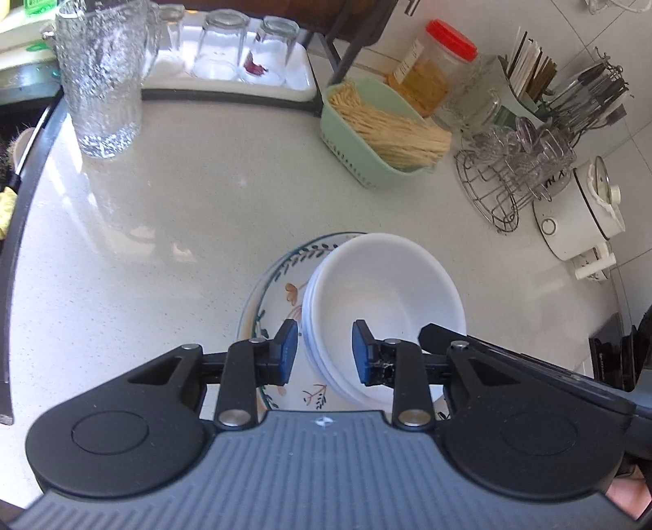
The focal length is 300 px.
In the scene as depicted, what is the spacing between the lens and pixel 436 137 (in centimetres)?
29.8

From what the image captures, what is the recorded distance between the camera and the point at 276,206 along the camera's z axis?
28.6 cm

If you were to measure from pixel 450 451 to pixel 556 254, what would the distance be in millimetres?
670

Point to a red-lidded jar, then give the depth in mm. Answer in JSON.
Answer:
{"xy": [431, 69], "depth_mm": 389}

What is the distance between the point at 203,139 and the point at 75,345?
230 millimetres

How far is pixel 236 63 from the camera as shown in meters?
0.32

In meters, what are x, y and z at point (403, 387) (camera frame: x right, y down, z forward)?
(0.020, 0.034, 0.073)

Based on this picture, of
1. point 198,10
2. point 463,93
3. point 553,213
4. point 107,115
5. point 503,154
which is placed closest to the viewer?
point 107,115

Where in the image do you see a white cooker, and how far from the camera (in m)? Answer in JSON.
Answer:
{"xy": [578, 217], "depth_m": 0.443}

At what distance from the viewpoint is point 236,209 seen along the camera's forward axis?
266 mm

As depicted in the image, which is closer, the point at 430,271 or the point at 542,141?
the point at 430,271

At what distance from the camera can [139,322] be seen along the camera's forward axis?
0.644 ft

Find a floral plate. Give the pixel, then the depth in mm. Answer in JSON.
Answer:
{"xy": [281, 285], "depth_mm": 213}

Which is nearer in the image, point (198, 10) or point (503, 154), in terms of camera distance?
point (198, 10)

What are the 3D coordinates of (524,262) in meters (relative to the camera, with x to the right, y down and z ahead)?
(0.342, 0.012, 0.447)

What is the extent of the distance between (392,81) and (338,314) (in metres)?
0.43

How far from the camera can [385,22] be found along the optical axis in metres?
0.32

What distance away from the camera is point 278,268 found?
21.0cm

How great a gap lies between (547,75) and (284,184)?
529 millimetres

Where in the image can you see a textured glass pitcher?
[102, 77]

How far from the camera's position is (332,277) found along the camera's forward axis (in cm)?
18.2
